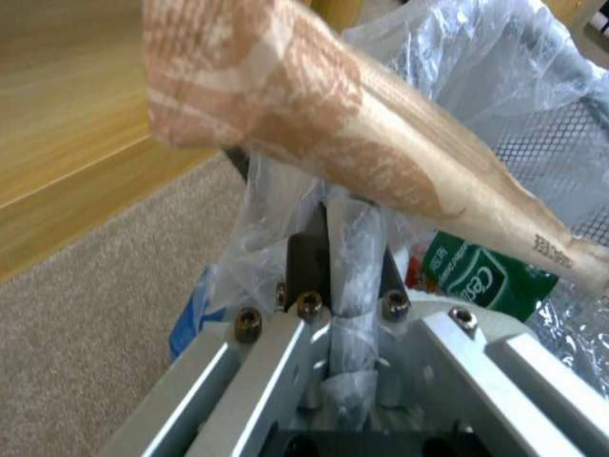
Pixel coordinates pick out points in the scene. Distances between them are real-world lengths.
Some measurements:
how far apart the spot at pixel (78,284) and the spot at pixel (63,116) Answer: About 156 mm.
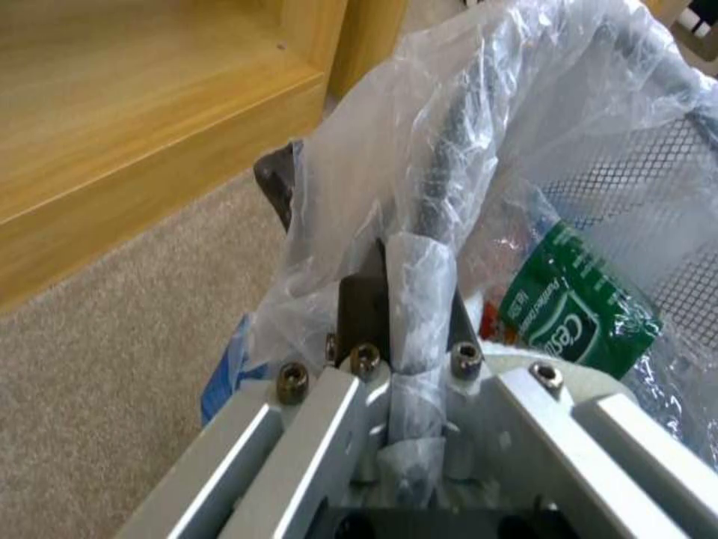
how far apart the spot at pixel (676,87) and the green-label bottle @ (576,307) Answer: About 82 mm.
